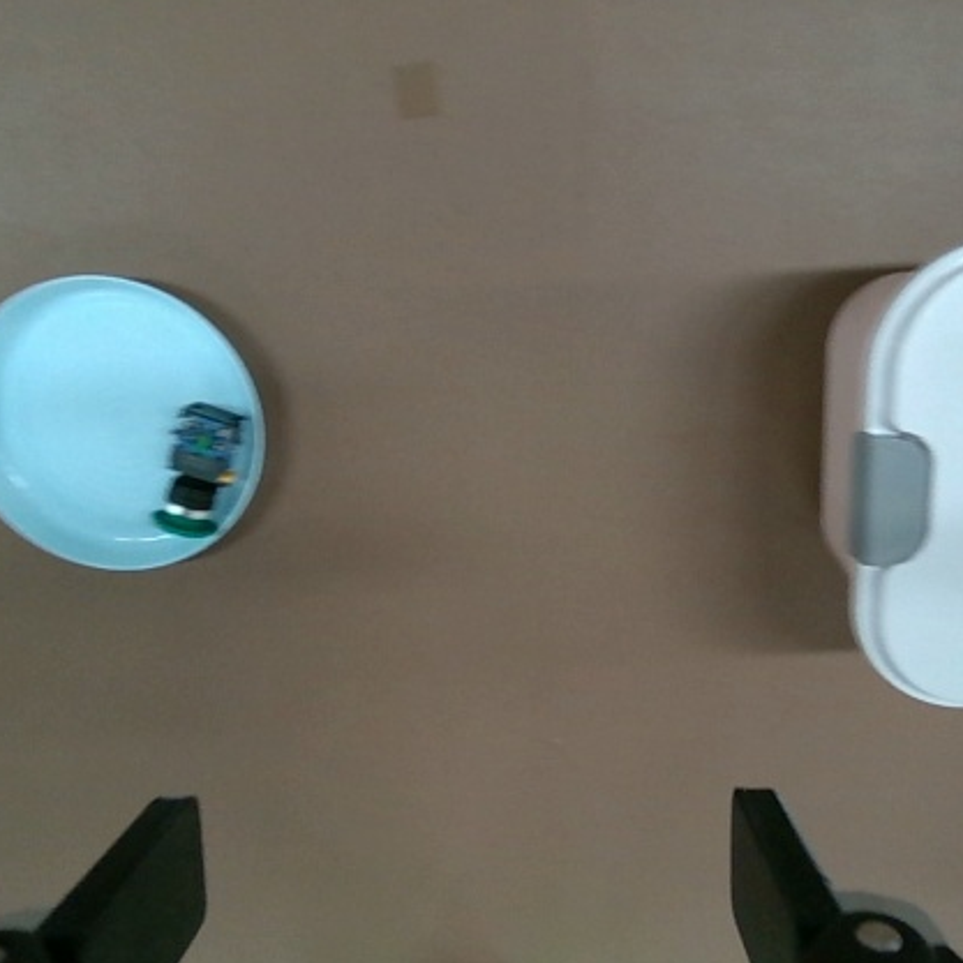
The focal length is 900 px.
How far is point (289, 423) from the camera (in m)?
0.57
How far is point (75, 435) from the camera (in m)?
0.57
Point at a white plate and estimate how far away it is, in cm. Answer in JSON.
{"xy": [77, 372], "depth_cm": 55.6}
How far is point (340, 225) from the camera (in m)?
0.54
